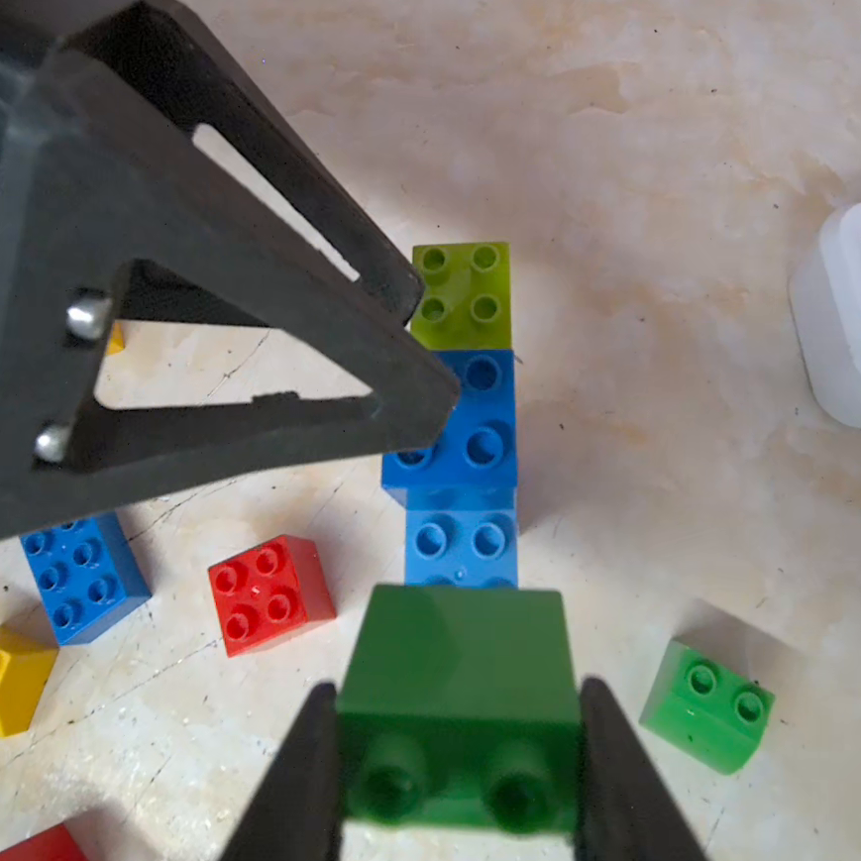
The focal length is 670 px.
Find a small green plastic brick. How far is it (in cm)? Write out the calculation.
Location: (462, 719)
Edges: (337, 702), (579, 714)
Size in pixels = sqrt((579 - 337)^2 + (714 - 702)^2) = 242 px
Physical size: about 3.1 cm
Distance = focal length * physical size / size in pixels = 670 * 3.1 / 242 = 8.6 cm
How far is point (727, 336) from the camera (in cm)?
29.2
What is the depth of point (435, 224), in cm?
32.7
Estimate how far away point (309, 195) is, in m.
0.145
